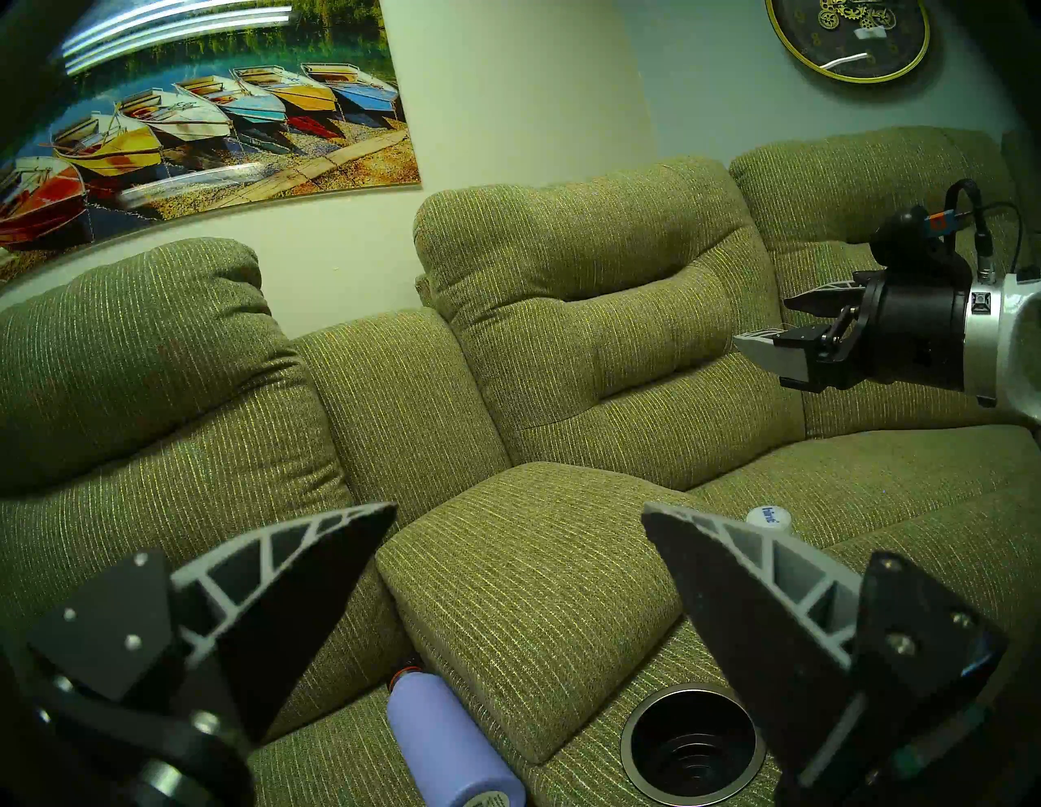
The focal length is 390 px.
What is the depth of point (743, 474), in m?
0.702
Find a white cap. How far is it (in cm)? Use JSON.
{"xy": [775, 517], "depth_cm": 29.0}
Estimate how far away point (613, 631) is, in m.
0.312
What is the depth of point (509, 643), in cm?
30.0
